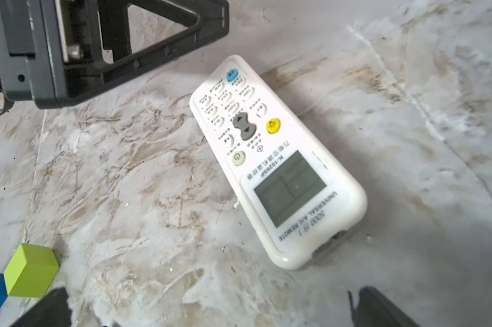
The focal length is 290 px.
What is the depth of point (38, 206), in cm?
34.6
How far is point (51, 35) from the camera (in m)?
0.12
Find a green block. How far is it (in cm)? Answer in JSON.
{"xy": [32, 268], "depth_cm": 25.0}
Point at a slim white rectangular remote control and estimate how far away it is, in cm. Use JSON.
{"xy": [302, 197], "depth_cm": 13.4}
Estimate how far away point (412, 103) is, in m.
0.14
